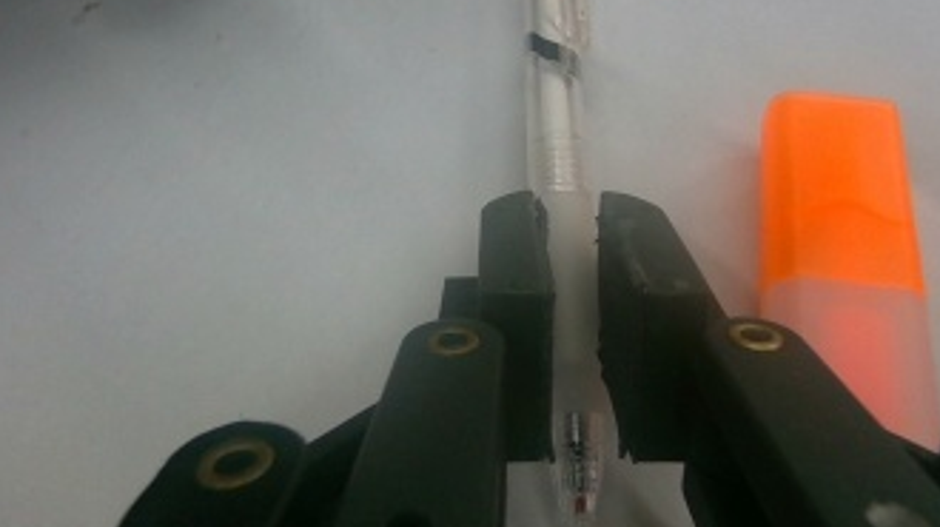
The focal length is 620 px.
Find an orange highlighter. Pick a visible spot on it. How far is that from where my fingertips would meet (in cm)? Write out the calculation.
Where the fingertips would meet: pixel (572, 286), depth ≈ 11.2 cm
Orange highlighter: pixel (841, 272), depth ≈ 9.7 cm
Forward = object depth - fingertip depth = 9.7 - 11.2 = -1.5 cm
Right of the fingertips ≈ 4.1 cm
Down from the fingertips ≈ -0.3 cm
Total distance = √(forward² + right² + down²) = √((-1.5)² + 4.1² + (-0.3)²) = 4.4 cm
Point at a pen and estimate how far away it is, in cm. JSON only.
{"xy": [559, 15], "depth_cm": 14.0}
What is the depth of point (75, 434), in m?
0.104
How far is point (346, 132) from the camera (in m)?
0.134
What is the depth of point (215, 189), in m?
0.128
